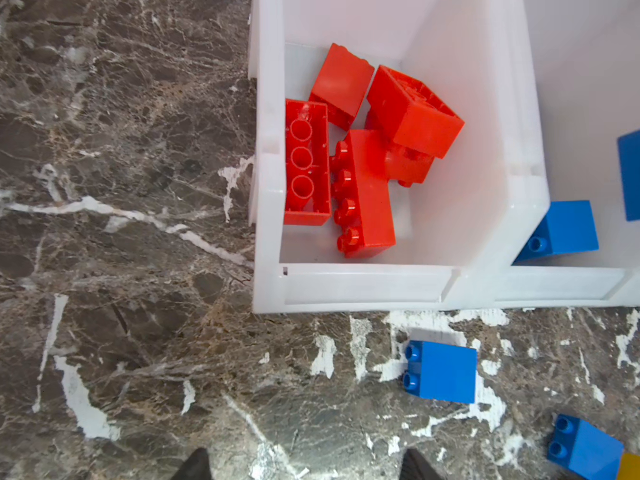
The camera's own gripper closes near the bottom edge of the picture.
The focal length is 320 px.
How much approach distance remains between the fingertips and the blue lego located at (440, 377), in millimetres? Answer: ~87 millimetres
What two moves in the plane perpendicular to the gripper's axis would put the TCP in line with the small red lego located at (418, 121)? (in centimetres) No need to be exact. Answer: Right 6 centimetres, up 8 centimetres
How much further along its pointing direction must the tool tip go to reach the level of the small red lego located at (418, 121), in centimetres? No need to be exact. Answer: ~11 centimetres
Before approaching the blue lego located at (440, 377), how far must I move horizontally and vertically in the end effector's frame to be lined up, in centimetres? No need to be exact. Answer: Right 8 centimetres, down 5 centimetres
